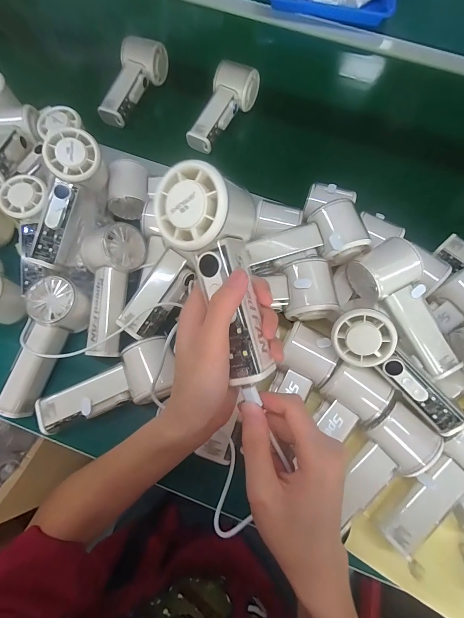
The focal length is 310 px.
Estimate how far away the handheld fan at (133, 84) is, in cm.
49.6
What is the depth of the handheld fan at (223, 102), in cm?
48.1
